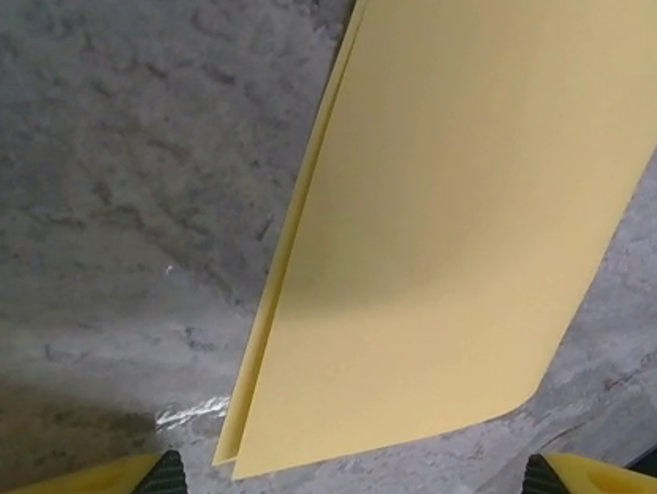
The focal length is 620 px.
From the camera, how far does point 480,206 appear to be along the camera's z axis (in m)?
0.115

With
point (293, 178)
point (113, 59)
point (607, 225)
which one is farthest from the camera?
point (607, 225)

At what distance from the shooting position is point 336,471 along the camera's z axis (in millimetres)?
132

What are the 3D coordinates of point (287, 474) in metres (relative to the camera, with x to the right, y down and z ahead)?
(-0.008, 0.044, 0.120)

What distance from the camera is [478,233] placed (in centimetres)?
11.9

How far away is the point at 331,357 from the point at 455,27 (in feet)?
0.190

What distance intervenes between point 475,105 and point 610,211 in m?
0.070

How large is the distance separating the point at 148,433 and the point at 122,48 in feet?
0.183

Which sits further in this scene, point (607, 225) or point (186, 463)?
point (607, 225)

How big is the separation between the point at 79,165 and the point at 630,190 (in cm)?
13.4

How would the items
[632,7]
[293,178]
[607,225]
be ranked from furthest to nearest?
1. [607,225]
2. [632,7]
3. [293,178]

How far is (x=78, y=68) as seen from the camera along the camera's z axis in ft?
0.200

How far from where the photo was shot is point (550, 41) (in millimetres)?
104

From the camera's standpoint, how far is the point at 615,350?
212 millimetres

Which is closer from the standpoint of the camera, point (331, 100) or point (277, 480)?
point (331, 100)

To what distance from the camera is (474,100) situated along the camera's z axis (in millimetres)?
100

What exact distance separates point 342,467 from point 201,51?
9.6 centimetres

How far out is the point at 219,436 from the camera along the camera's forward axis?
102 millimetres

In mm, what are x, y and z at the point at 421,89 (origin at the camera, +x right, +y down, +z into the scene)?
(14, -23, 91)

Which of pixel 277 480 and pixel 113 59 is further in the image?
pixel 277 480

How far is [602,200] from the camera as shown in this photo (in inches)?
5.74

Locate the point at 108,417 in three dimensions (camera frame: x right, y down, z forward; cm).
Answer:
(-3.0, 2.3, 8.5)

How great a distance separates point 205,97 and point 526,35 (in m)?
0.057
